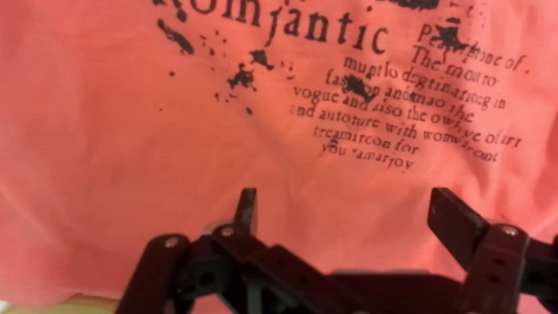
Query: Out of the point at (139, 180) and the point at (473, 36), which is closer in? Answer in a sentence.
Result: Comparing the point at (139, 180) with the point at (473, 36), the nearer to the camera is the point at (473, 36).
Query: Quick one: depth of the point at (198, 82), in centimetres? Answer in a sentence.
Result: Measured from the camera, the point at (198, 82) is 15.5 centimetres away.
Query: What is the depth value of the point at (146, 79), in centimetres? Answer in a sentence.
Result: Seen from the camera, the point at (146, 79) lies at a depth of 15.4 centimetres.
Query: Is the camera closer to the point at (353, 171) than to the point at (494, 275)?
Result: Nope.
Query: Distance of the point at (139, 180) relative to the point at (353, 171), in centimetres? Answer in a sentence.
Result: The distance of the point at (353, 171) from the point at (139, 180) is about 11.7 centimetres.
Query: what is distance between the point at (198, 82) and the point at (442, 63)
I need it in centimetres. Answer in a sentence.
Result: The actual distance between the point at (198, 82) and the point at (442, 63) is close to 11.4 centimetres.
